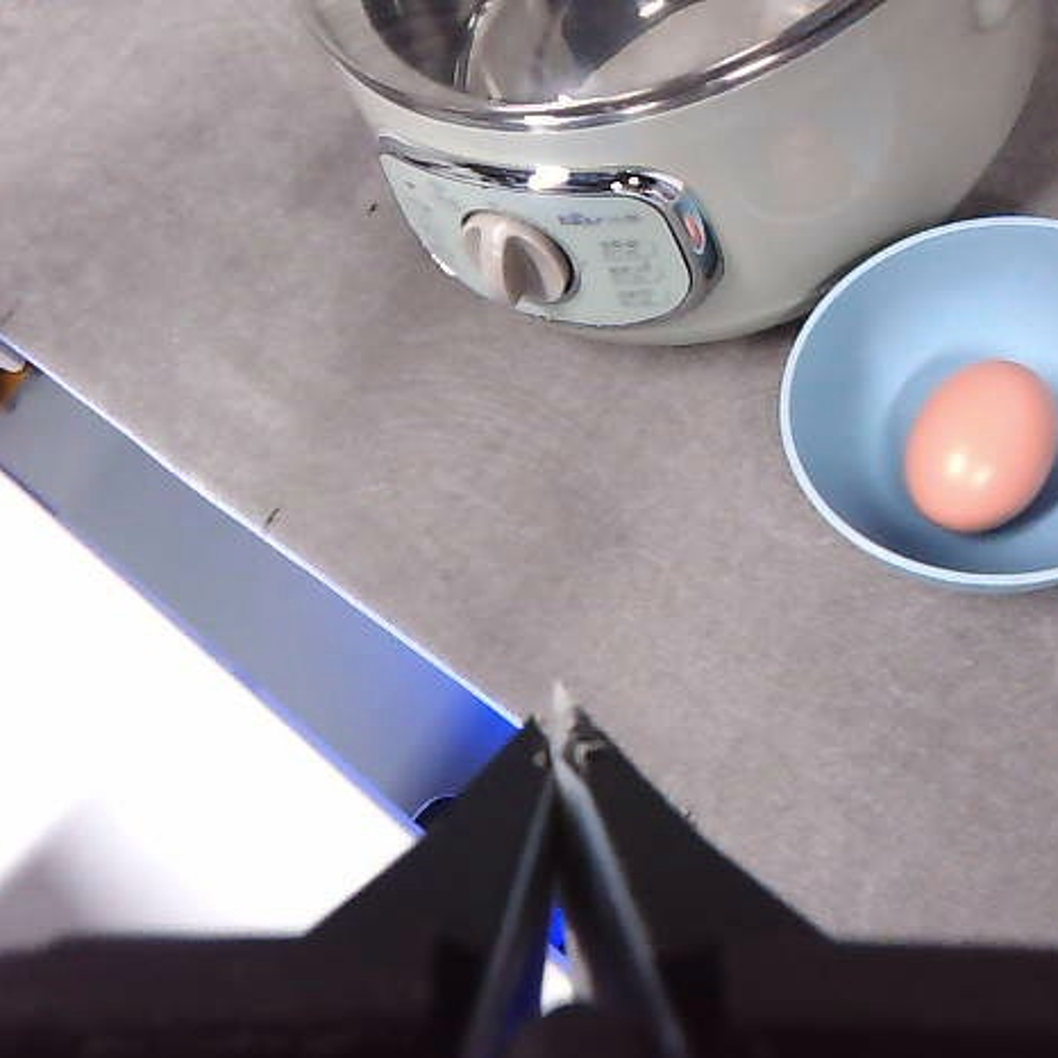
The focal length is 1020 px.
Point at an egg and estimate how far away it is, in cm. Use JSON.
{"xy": [981, 446], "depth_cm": 31.5}
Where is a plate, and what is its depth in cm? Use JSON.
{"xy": [838, 489], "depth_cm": 33.3}
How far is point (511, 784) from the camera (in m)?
0.107
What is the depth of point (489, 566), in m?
0.396
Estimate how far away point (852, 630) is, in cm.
34.4
